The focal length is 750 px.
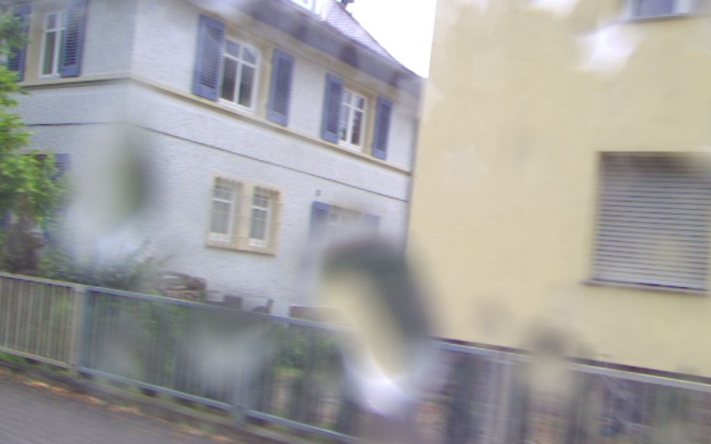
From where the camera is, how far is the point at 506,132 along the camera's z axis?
934cm

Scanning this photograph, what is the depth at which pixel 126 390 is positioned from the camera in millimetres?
7557

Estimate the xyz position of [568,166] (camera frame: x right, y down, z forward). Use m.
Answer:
(2.54, -0.65, 8.79)

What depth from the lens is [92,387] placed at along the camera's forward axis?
729 centimetres

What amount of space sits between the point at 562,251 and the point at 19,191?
23.6 ft

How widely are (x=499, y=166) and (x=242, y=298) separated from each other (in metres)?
7.52

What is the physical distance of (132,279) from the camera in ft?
34.1

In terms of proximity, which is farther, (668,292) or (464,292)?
(464,292)

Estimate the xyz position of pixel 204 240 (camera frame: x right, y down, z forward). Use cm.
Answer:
(-296, 39, 1554)

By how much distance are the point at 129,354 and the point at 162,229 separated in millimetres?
7938

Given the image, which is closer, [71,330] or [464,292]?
[71,330]

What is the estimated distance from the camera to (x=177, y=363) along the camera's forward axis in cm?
696

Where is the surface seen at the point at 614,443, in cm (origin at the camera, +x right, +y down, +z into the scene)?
(270, 222, 738)

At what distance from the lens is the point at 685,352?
25.1ft

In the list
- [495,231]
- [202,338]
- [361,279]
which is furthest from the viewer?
[361,279]

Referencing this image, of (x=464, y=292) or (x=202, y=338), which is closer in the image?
(x=202, y=338)

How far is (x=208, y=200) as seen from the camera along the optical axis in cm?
1561

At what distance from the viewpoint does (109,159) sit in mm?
14373

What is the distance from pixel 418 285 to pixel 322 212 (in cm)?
851

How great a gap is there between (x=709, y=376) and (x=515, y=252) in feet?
8.81

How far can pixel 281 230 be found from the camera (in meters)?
17.2

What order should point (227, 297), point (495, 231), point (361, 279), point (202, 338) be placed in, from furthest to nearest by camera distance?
1. point (361, 279)
2. point (227, 297)
3. point (495, 231)
4. point (202, 338)

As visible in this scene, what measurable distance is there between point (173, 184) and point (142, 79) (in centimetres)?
190
